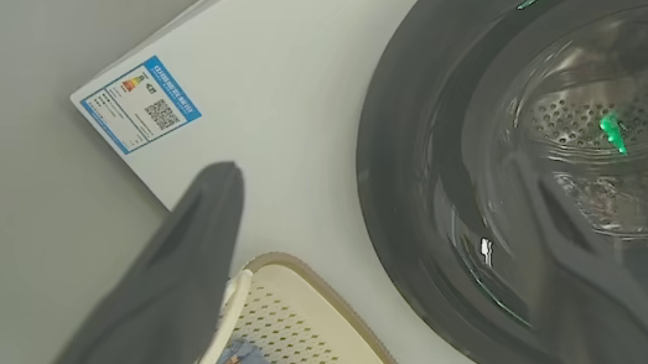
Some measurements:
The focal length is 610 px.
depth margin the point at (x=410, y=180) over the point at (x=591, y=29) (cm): 8
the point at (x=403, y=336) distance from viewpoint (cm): 65
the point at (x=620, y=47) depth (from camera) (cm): 43
